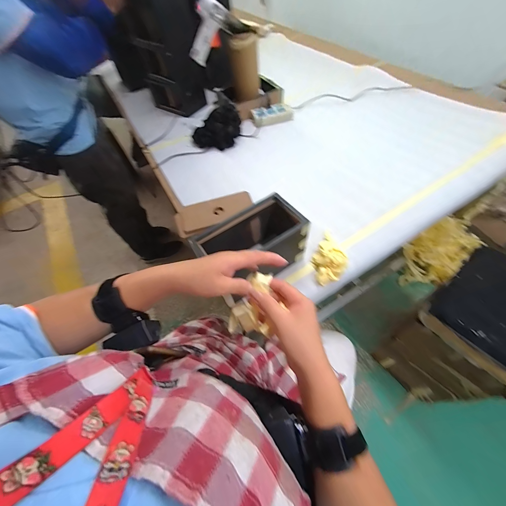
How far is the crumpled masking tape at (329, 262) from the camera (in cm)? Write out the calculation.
Edges: (339, 245), (317, 283)
True size ≈ 10.1 cm
Size in the image = √((339 - 317)² + (283 - 245)²) = 44 px
Focal length ≈ 230 px
Distance from the camera = focal length × true size / size in the image = 230 × 10.1 / 44 = 52.8 cm
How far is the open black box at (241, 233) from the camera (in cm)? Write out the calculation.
Edges: (189, 238), (304, 248)
True size ≈ 25.5 cm
Size in the image = √((304 - 189)² + (248 - 238)²) = 115 px
Distance from the camera = focal length × true size / size in the image = 230 × 25.5 / 115 = 51.0 cm
